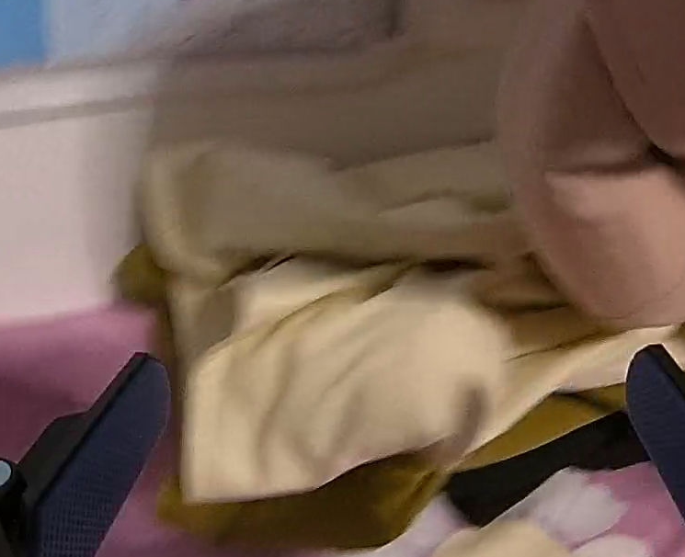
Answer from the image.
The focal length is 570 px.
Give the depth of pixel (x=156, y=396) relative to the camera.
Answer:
~4.2 in.
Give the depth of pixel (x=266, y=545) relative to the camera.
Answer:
~6.7 in.
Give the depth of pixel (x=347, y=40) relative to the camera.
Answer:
~7.7 in.
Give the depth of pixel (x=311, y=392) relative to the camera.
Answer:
~6.0 in.
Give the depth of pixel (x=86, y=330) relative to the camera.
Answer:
~7.9 in.
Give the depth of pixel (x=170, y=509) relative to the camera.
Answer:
~6.7 in.
